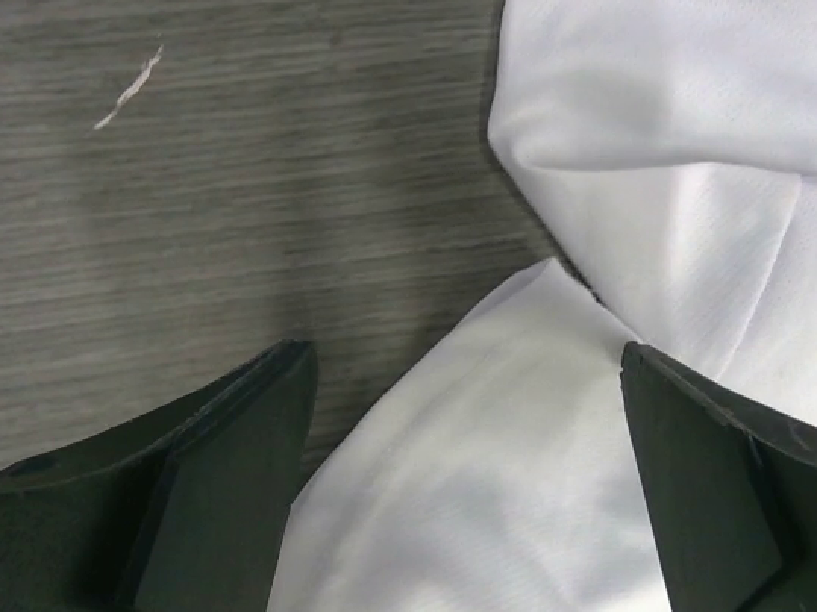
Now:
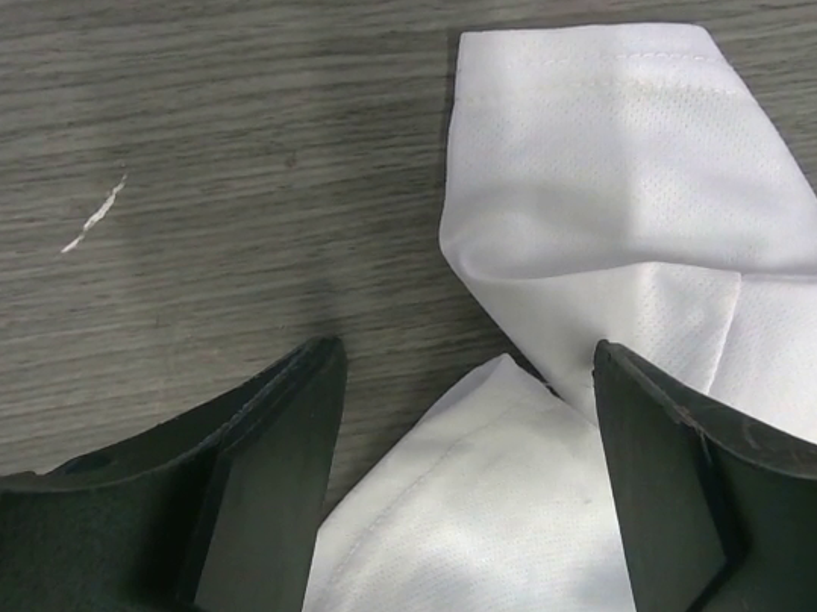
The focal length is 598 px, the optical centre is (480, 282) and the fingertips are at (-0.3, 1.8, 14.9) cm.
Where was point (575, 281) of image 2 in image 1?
[628, 178]
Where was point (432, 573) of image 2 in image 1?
[463, 481]
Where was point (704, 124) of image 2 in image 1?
[770, 16]
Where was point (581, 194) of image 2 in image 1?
[638, 87]
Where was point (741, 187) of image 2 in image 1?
[805, 85]
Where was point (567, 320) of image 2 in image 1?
[618, 220]
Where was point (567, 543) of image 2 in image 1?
[602, 454]
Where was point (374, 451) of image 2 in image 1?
[411, 353]
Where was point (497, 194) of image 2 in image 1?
[550, 85]
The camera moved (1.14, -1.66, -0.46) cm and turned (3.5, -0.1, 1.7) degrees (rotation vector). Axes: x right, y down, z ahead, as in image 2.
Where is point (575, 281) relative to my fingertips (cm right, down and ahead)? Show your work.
Match in image 1: (628, 178)
Lens distortion: small
Corrected for the turn = (628, 178) rotated by (-3.5, 0.1, -1.7) degrees = (625, 211)
Parallax in y = 211 − 281 = -70 px
Pixels from centre = 211 − 282 = -71 px
Depth = (focal length × move down − pixels from centre × move ahead) / parallax = (598 × (-1.66) − (-71) × (-0.46)) / (-70) = (-992.68 − 32.66) / (-70) = -1025.34 / (-70) = 14.6 cm
Right of the camera = (x − centre x) × depth / focal length = (575 − 480) × 14.6 / 598 = 2.3 cm
Down from the camera = (y − centre y) × depth / focal length = (281 − 282) × 14.6 / 598 = 0.0 cm
From the fingertips = (right, down, depth) − fingertips = (2.3, 0.0, 14.6) − (-0.3, 1.8, 14.9) = (2.6, -1.8, -0.3) cm
Between the fingers? maybe
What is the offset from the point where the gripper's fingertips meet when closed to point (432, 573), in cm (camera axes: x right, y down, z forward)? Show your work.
Match in image 1: (463, 481)
Lens distortion: small
Corrected for the turn = (463, 481) rotated by (-3.5, 0.1, -1.7) degrees = (470, 523)
Parallax in y = 523 − 573 = -50 px
Pixels from centre = 523 − 282 = 241 px
Depth = (focal length × move down − pixels from centre × move ahead) / parallax = (598 × (-1.66) − 241 × (-0.46)) / (-50) = (-992.68 − (-110.86)) / (-50) = -881.82 / (-50) = 17.6 cm
Right of the camera = (x − centre x) × depth / focal length = (432 − 480) × 17.6 / 598 = -1.4 cm
Down from the camera = (y − centre y) × depth / focal length = (573 − 282) × 17.6 / 598 = 8.6 cm
From the fingertips = (right, down, depth) − fingertips = (-1.4, 8.6, 17.6) − (-0.3, 1.8, 14.9) = (-1.1, 6.8, 2.7) cm
Between the fingers? no
